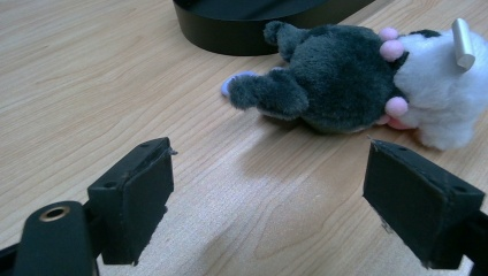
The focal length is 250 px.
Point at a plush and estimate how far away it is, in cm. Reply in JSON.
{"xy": [363, 78], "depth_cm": 12.3}
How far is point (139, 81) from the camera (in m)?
0.202
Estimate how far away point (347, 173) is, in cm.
13.8
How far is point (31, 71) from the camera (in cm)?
22.1
